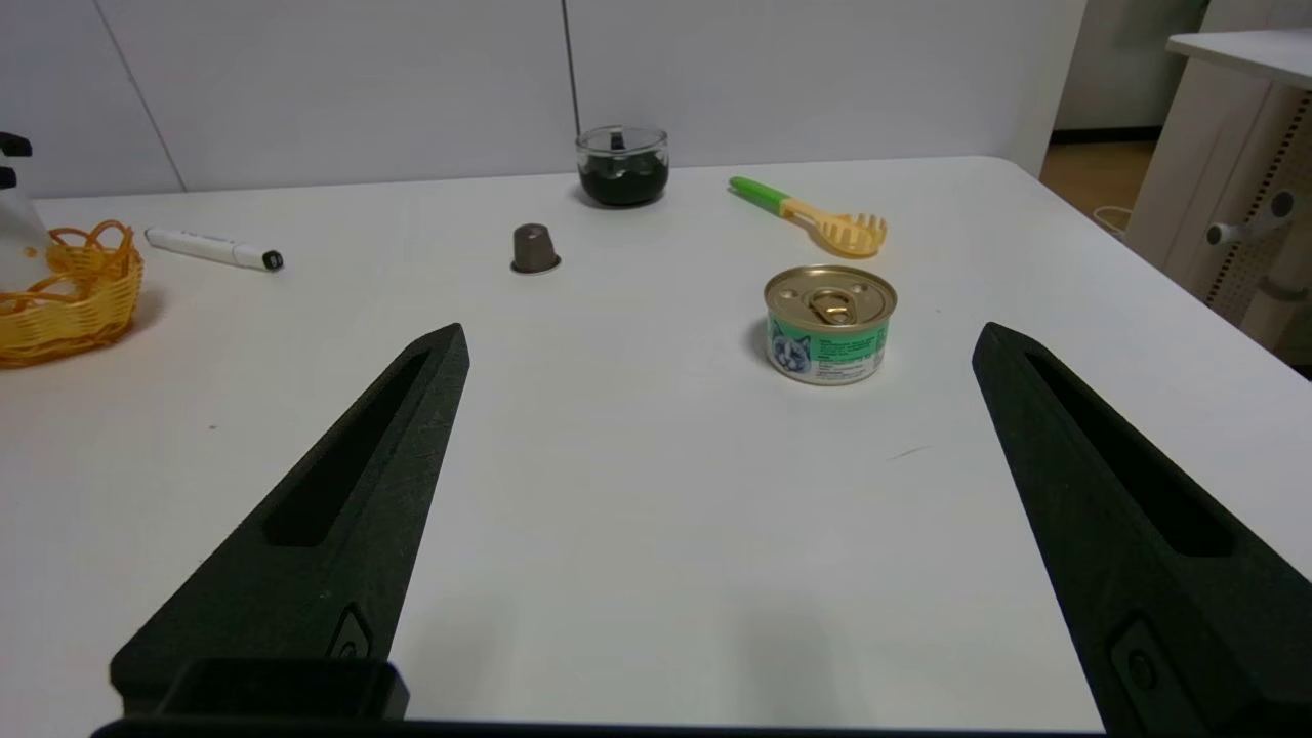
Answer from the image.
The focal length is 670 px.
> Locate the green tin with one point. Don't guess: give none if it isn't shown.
<829, 325>
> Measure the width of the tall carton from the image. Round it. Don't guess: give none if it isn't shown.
none
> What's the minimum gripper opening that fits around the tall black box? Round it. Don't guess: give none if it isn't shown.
none
